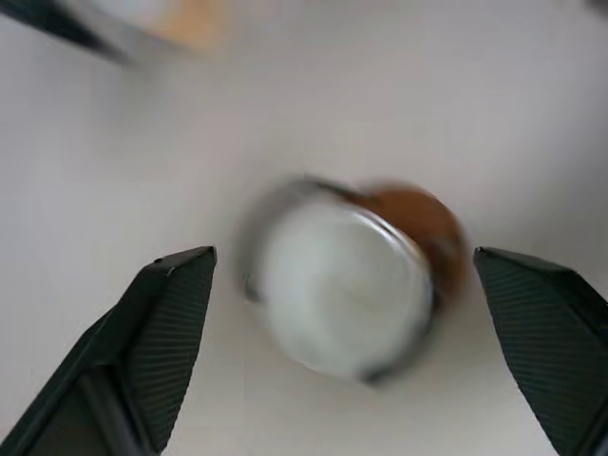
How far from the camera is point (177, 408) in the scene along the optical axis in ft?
0.253

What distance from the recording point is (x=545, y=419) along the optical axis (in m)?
0.074

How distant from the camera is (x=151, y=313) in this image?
6.3cm

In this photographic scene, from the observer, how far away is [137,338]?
0.199 feet

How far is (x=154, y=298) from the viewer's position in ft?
0.212

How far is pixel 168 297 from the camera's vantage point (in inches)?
2.68

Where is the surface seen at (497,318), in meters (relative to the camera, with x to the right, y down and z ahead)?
(0.049, 0.022, 0.093)

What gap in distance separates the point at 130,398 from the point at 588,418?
0.253 ft

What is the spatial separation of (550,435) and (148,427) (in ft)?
0.247

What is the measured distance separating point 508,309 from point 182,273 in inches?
2.92

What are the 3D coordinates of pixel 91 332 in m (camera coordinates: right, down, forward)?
(-0.036, 0.018, 0.063)

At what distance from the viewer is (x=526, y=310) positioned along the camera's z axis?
8.1cm

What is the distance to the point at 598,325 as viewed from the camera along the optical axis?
63mm

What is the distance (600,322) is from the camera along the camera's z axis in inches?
2.48

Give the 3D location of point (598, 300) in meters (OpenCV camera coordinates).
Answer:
(0.054, 0.013, 0.068)

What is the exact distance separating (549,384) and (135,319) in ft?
0.260
